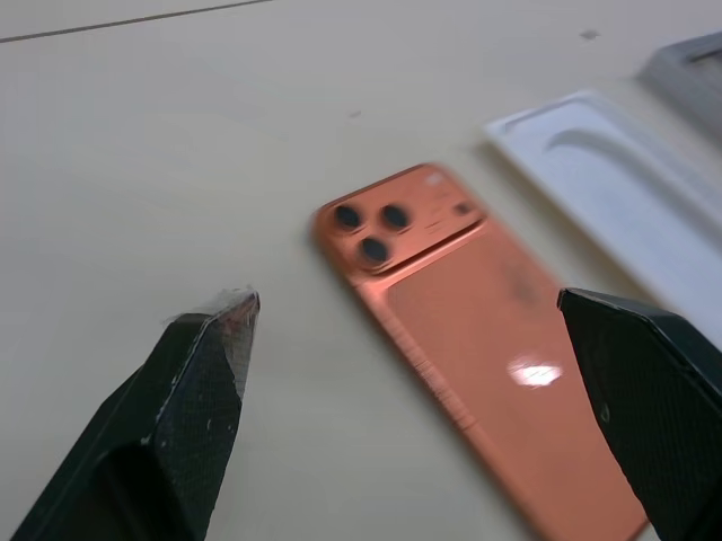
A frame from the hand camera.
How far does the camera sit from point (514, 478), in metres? 0.138 m
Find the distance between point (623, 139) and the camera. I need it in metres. 0.268 m
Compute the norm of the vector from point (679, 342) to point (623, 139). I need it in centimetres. 24.8 cm
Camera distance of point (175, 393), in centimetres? 6.2 cm
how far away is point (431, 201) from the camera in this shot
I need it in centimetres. 19.2 cm
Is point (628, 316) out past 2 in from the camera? Yep
